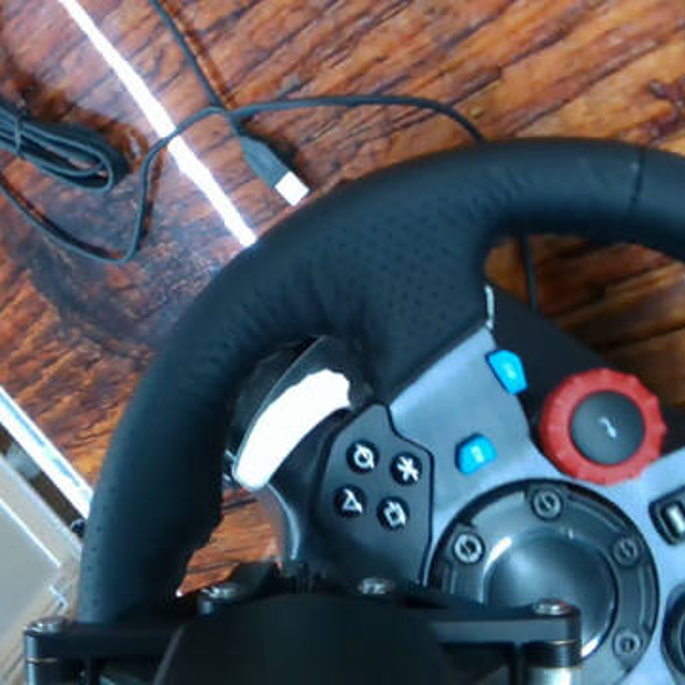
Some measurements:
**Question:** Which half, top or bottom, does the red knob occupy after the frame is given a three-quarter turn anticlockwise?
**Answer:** bottom

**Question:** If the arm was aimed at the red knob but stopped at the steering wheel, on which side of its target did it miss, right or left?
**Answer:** left

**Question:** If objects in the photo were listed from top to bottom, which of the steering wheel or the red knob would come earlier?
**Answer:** the steering wheel

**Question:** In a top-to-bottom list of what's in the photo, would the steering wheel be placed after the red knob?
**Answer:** no

